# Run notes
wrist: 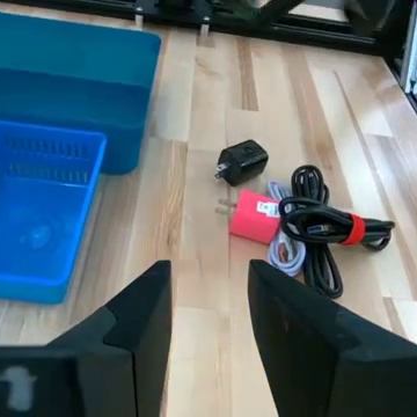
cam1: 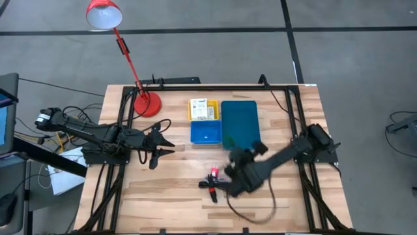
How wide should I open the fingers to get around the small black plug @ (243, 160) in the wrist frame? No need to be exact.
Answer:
The width of the small black plug @ (243, 160) in the wrist frame is 56 mm.
